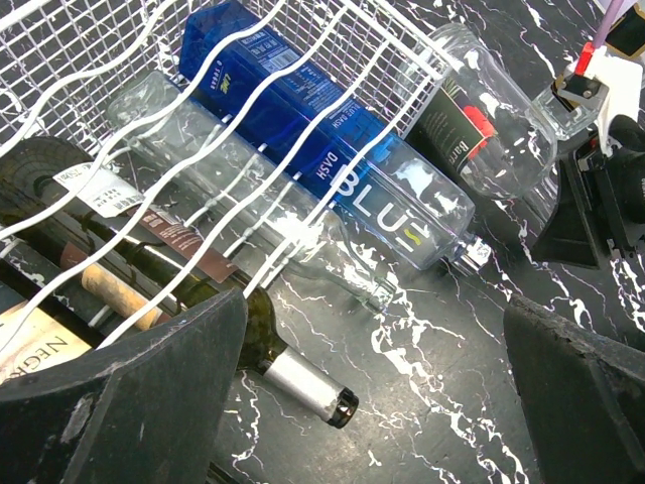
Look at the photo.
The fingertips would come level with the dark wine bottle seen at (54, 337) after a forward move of 42 mm.
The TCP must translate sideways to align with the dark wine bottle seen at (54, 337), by 193 mm left.
